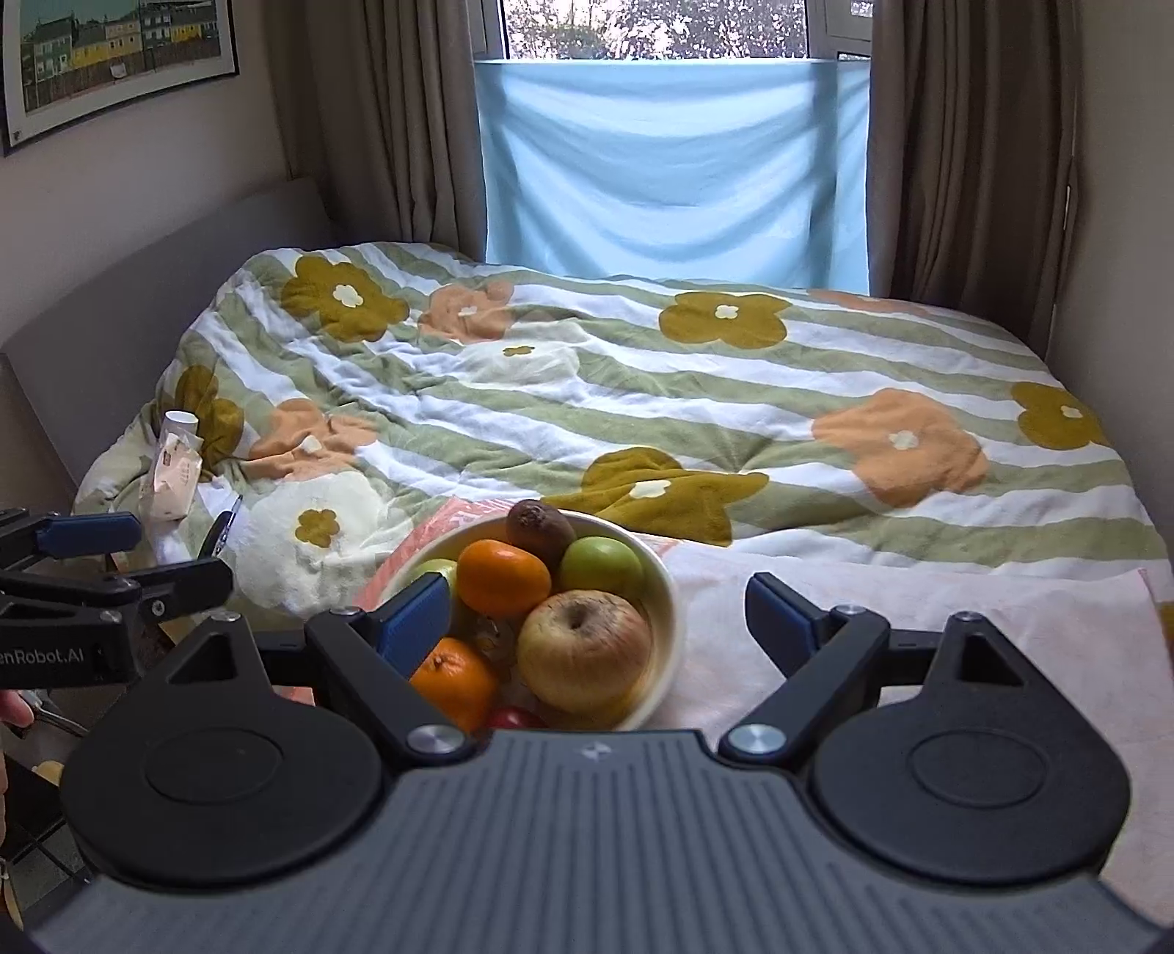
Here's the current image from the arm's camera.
width of the orange @ (499, 577)?
A. 3.3 cm
B. 5.8 cm
B

Which is further into the scene, the blue cloth @ (723, 170) or the orange @ (499, 577)?
A. the blue cloth
B. the orange
A

If I'm looking through this camera, how far away is the kiwi @ (536, 528)?
A. 24.6 cm
B. 35.1 cm
B

